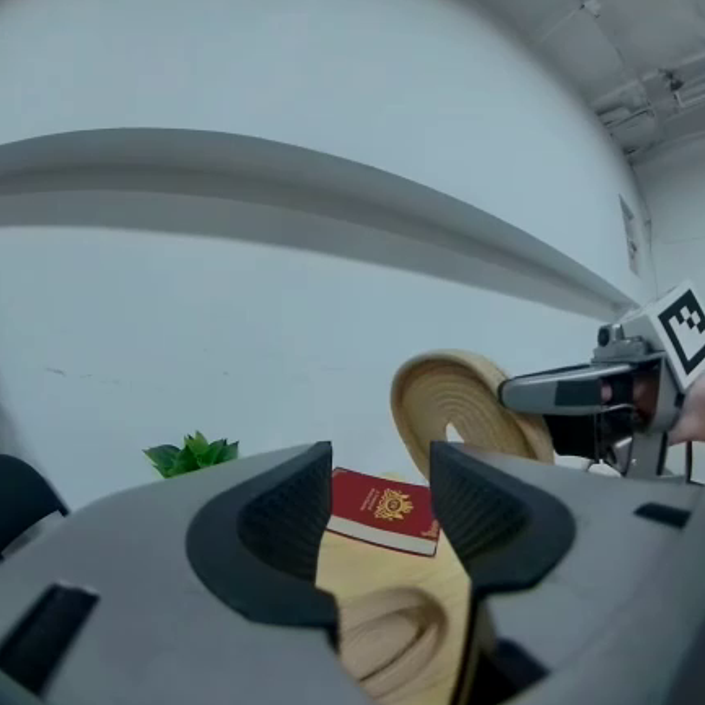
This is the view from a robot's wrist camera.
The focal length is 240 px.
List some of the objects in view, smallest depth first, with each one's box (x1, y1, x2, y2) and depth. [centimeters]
1. red book: [327, 467, 440, 557], 43.0 cm
2. green potted plant: [145, 431, 239, 479], 43.2 cm

